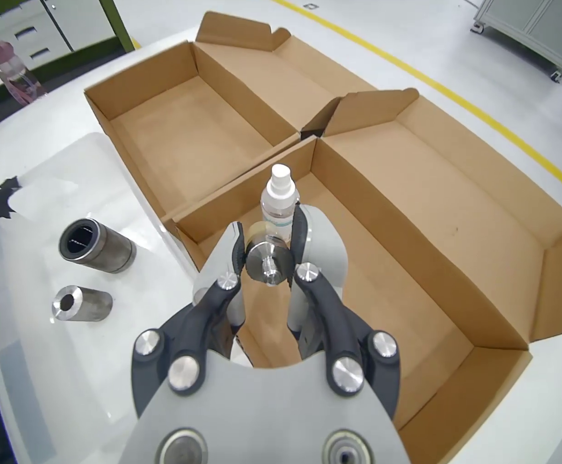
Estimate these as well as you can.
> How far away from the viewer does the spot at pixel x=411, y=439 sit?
~19.8 centimetres
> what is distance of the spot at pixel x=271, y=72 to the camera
~38.5 centimetres
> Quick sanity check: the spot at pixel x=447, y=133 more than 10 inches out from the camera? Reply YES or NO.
YES
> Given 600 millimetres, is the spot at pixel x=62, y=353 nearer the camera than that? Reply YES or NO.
YES
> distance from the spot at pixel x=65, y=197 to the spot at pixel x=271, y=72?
~39.0 centimetres
